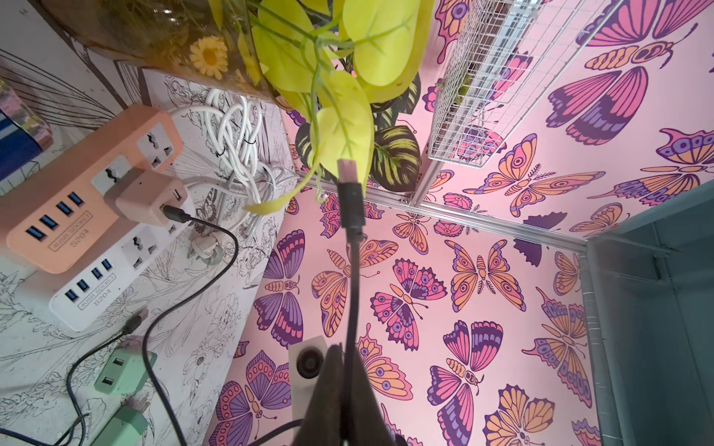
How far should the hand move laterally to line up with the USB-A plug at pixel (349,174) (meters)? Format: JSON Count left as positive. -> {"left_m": -0.001}
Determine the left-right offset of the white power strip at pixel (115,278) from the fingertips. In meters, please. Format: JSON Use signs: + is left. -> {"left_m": 0.218}
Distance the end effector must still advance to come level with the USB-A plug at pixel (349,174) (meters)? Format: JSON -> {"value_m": 0.016}
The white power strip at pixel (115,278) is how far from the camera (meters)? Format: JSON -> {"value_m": 0.239}
